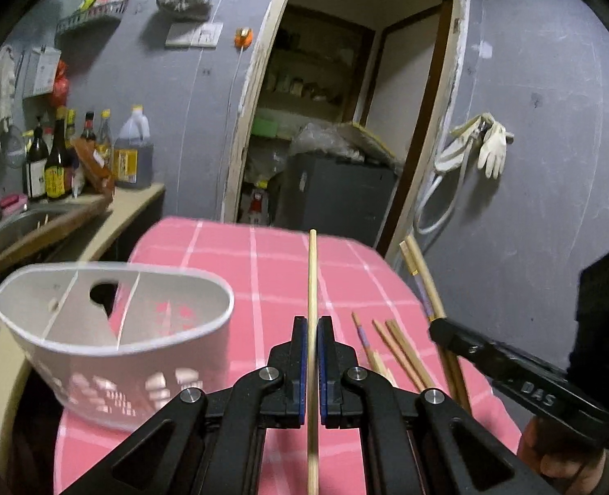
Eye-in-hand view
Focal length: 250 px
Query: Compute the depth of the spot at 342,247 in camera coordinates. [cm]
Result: The distance between the lens and the spot at 342,247 is 54 cm.
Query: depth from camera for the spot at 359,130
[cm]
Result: The spot at 359,130 has a depth from the camera of 117 cm.
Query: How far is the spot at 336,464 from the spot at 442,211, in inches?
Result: The estimated distance from the spot at 442,211 to the spot at 336,464 is 39 in.
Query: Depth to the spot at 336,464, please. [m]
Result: The depth of the spot at 336,464 is 0.15 m.
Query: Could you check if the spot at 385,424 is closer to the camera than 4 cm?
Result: no
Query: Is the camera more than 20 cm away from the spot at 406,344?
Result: yes
